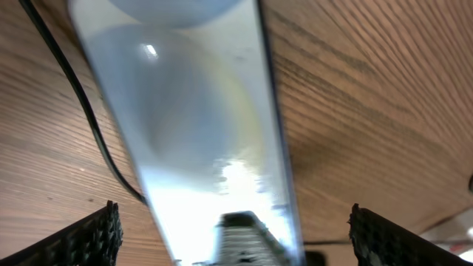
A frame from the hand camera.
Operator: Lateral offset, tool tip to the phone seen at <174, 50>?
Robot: Left 0.037m.
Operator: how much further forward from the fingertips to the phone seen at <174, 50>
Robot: About 0.081m.
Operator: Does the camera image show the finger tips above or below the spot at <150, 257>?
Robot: Above.
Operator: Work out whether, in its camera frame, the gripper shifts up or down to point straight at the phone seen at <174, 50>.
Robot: Up.
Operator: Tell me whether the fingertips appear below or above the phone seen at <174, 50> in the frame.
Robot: Below.
